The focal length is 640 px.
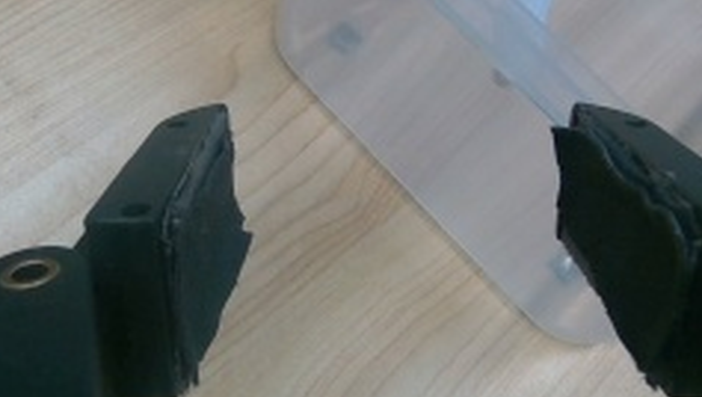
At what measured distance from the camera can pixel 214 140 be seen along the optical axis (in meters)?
0.097

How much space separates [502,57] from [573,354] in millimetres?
124

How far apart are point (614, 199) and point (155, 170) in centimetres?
6.4

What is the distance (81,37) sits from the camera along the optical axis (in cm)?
22.3

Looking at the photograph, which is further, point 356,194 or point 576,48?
point 576,48

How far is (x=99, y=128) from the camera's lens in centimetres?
21.4

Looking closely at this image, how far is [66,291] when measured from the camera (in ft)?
0.228

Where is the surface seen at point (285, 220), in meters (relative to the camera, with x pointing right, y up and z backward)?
(-0.022, -0.007, -0.216)

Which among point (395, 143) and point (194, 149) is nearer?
point (194, 149)

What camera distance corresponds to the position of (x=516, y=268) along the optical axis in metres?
0.219

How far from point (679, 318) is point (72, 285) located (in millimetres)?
71

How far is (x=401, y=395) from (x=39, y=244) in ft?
0.399

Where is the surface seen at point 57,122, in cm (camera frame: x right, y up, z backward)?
(-9.8, 2.5, -21.1)

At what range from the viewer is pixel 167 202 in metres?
0.079

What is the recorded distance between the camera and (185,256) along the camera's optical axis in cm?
8.1

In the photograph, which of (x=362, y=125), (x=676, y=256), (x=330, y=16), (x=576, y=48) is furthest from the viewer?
(x=576, y=48)

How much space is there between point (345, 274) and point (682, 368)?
0.463 ft

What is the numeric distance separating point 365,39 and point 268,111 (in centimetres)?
5.4

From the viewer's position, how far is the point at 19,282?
72 mm

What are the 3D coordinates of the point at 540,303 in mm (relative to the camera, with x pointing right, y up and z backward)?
(64, -35, -219)

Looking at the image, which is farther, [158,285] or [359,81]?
[359,81]

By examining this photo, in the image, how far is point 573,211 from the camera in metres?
0.104

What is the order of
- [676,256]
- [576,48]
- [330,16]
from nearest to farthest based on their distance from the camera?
1. [676,256]
2. [330,16]
3. [576,48]
